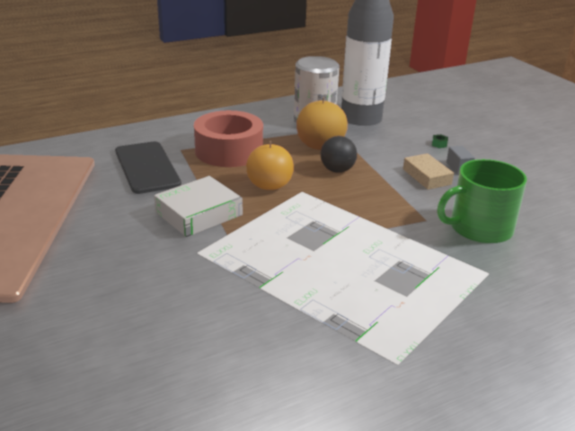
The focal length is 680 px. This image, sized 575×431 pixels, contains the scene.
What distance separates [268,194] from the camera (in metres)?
0.988

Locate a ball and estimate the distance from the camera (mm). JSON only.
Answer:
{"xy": [339, 153], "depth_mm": 1013}

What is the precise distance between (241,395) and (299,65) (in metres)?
0.645

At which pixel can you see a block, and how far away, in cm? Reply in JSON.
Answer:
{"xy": [458, 157], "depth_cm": 104.6}

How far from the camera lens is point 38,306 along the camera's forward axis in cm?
76.1

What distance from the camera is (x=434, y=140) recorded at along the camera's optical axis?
1135 millimetres

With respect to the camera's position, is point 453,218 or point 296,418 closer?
point 296,418

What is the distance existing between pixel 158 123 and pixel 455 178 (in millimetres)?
514

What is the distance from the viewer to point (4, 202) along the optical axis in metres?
0.925

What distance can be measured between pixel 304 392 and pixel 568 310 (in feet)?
1.104

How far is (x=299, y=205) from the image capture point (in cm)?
96.4

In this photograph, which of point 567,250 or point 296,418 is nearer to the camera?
point 296,418

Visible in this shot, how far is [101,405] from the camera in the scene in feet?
2.108

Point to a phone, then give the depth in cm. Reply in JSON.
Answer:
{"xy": [147, 167], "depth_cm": 103.1}

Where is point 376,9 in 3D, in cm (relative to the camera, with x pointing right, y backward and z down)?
(14.5, -110.4, -33.5)

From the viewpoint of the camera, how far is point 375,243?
0.886m

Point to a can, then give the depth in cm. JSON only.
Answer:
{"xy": [314, 82], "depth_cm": 113.1}

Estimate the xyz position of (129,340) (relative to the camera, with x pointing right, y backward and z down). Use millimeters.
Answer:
(-166, -719, 132)

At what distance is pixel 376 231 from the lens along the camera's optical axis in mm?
912

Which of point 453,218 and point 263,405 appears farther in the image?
point 453,218

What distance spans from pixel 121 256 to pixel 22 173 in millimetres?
259
